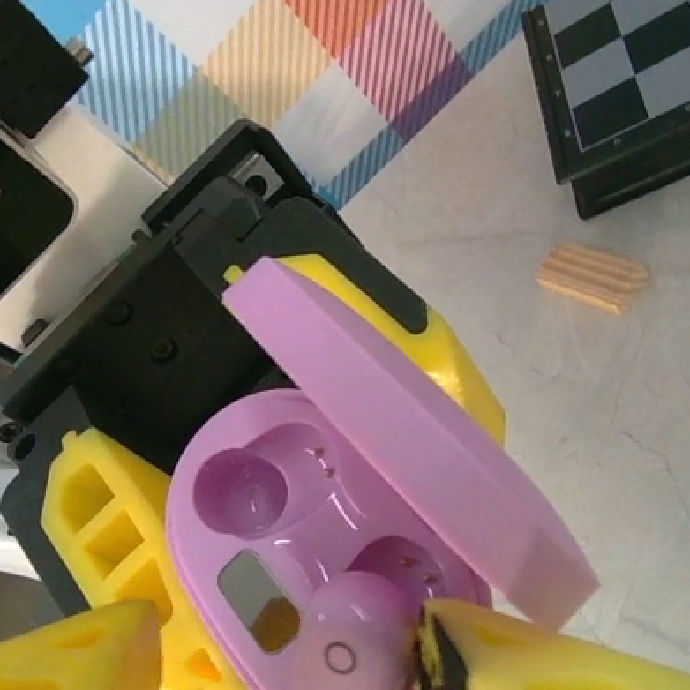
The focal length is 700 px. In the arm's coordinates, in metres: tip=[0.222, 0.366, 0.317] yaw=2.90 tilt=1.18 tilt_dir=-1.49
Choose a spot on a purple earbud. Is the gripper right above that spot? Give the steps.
Purple earbud: pixel (350, 664)
Where the gripper would land: (308, 642)
Gap right in the picture ≈ 0.006 m
Gap up in the picture ≈ -0.004 m
Picture right, in the arm's axes = (cos(yaw), sin(yaw)) = (cos(2.90), sin(2.90)) = (-0.971, 0.239)
Picture up, in the arm's axes = (-sin(yaw), cos(yaw)) = (-0.239, -0.971)
Move = gap right × picture right + gap up × picture up = 0.006 × (-0.971, 0.239) + (-0.004) × (-0.239, -0.971) = (-0.005, 0.005) m
New position = tip + move = (0.222, 0.366) + (-0.005, 0.005) = (0.217, 0.371) m
Length of the move = √((-0.005)² + 0.005²) = 0.007 m
Lined up (within 0.02 m)? 0.007 < 0.02, so yes
